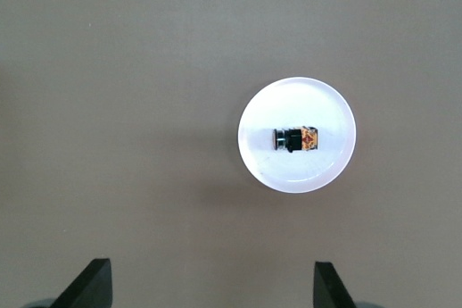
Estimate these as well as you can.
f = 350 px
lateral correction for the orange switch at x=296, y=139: right
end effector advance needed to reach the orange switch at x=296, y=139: 37.1 centimetres
